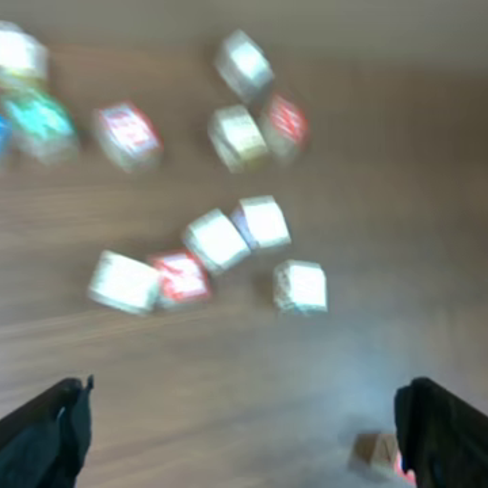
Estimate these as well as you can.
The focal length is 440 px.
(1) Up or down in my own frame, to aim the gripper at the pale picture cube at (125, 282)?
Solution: down
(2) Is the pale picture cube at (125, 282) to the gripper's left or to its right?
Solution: left
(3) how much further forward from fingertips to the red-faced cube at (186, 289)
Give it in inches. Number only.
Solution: 7.8
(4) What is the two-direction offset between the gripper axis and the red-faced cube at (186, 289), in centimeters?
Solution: left by 4.7 and down by 9.5
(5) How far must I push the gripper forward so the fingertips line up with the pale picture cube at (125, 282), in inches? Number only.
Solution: 7.3
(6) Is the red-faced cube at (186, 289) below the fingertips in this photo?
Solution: no
